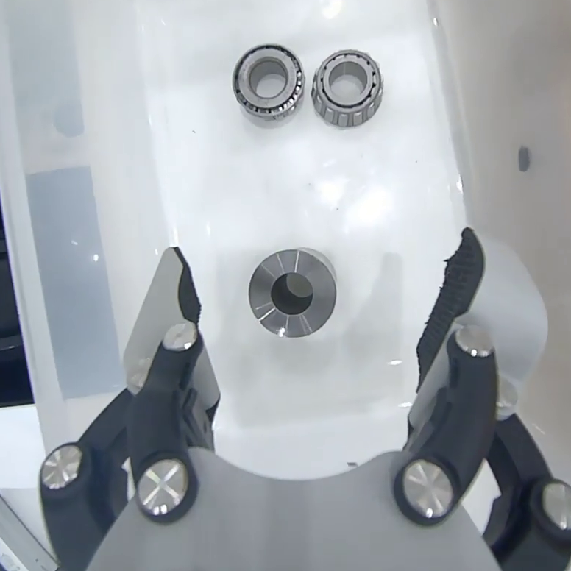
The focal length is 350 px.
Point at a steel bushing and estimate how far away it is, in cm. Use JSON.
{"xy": [347, 81], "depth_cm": 18.7}
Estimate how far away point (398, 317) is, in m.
0.19
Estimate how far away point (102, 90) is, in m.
0.20
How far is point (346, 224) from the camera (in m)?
0.20
